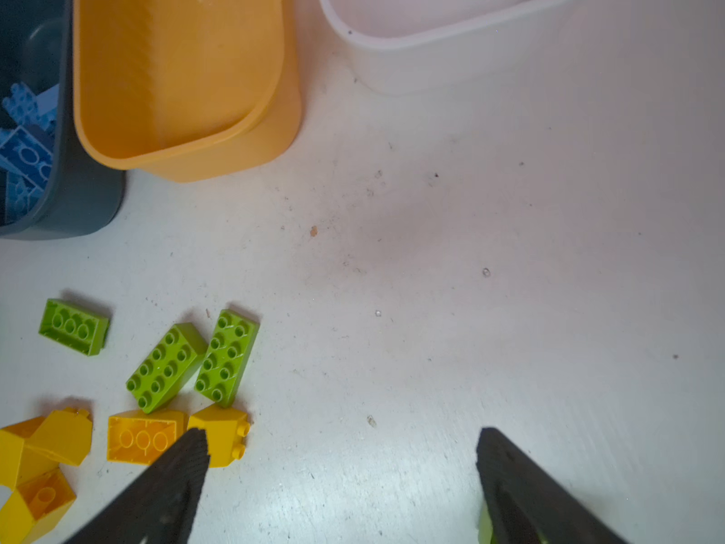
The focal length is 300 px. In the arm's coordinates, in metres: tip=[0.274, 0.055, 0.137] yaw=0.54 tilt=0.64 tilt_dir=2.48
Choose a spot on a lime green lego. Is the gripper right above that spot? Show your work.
Lime green lego: at (227, 356)
Where the gripper would land: (381, 370)
Offset right in the image ≈ -0.115 m
Offset up in the image ≈ 0.008 m
Image right, in the arm's axes = (cos(yaw), sin(yaw)) = (cos(0.54), sin(0.54)) = (0.858, 0.514)
Image up, in the arm's axes = (-sin(yaw), cos(yaw)) = (-0.514, 0.858)
Move = offset right × image right + offset up × image up = -0.115 × (0.858, 0.514) + 0.008 × (-0.514, 0.858) = (-0.103, -0.052) m
New position = tip + move = (0.274, 0.055) + (-0.103, -0.052) = (0.171, 0.003) m
Length of the move = √((-0.103)² + (-0.052)²) = 0.115 m
Lined up (within 0.02 m)? 0.115 ≥ 0.02, so no
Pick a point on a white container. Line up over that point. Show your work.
White container: at (417, 44)
Where the gripper would land: (381, 370)
Offset right in the image ≈ 0.031 m
Offset up in the image ≈ 0.173 m
Image right, in the arm's axes = (cos(yaw), sin(yaw)) = (cos(0.54), sin(0.54)) = (0.858, 0.514)
Image up, in the arm's axes = (-sin(yaw), cos(yaw)) = (-0.514, 0.858)
Move = offset right × image right + offset up × image up = 0.031 × (0.858, 0.514) + 0.173 × (-0.514, 0.858) = (-0.062, 0.164) m
New position = tip + move = (0.274, 0.055) + (-0.062, 0.164) = (0.212, 0.219) m
Length of the move = √((-0.062)² + 0.164²) = 0.175 m
Lined up before moving (within 0.02 m)? 0.175 ≥ 0.02, so no
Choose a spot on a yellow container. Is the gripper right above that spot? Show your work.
Yellow container: at (188, 97)
Where the gripper would land: (381, 370)
Offset right in the image ≈ -0.165 m
Offset up in the image ≈ 0.218 m
Image right, in the arm's axes = (cos(yaw), sin(yaw)) = (cos(0.54), sin(0.54)) = (0.858, 0.514)
Image up, in the arm's axes = (-sin(yaw), cos(yaw)) = (-0.514, 0.858)
Move = offset right × image right + offset up × image up = -0.165 × (0.858, 0.514) + 0.218 × (-0.514, 0.858) = (-0.254, 0.102) m
New position = tip + move = (0.274, 0.055) + (-0.254, 0.102) = (0.020, 0.157) m
Length of the move = √((-0.254)² + 0.102²) = 0.274 m
Lined up (within 0.02 m)? 0.274 ≥ 0.02, so no
